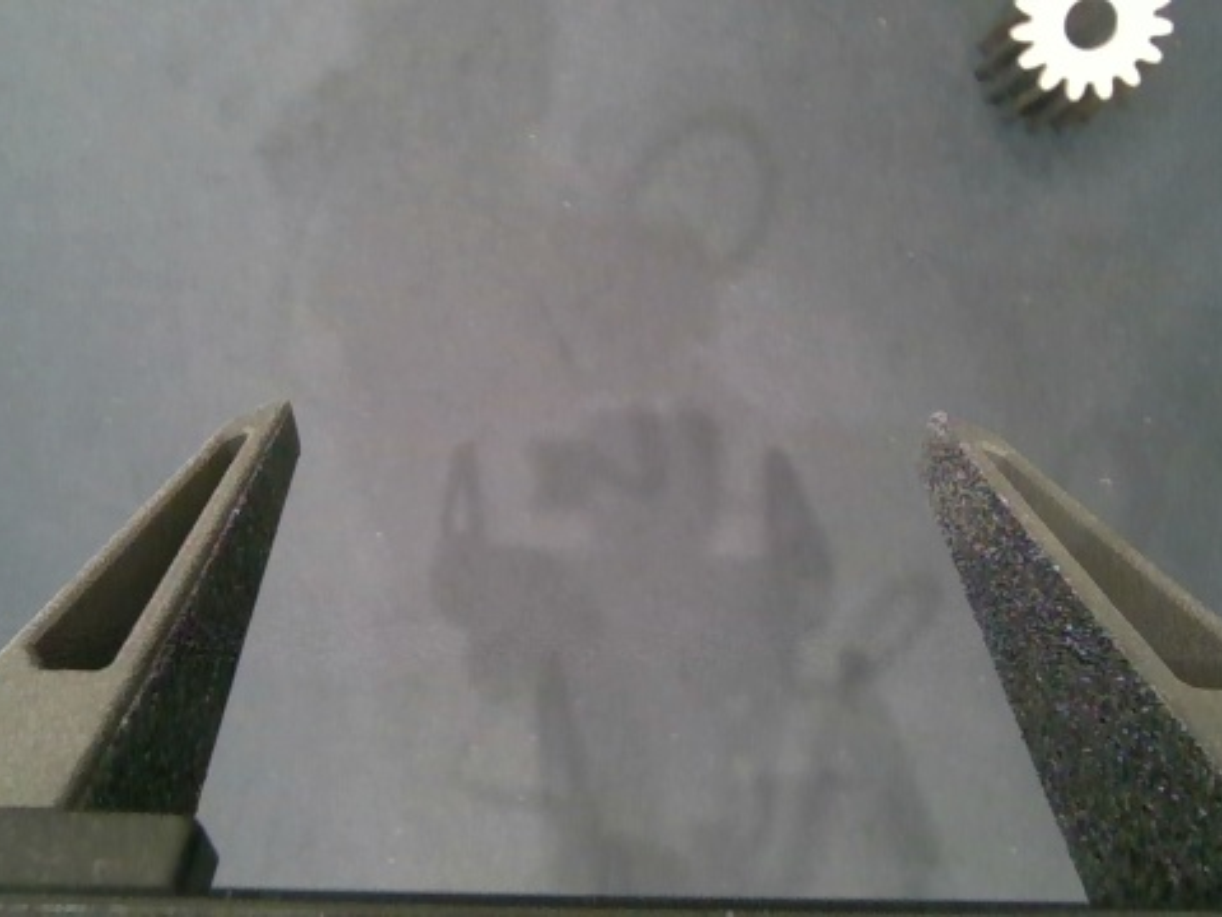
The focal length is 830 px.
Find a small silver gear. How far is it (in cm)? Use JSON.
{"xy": [1075, 47], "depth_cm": 23.7}
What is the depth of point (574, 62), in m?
0.27
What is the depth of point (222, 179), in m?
0.28
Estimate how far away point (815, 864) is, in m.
0.28
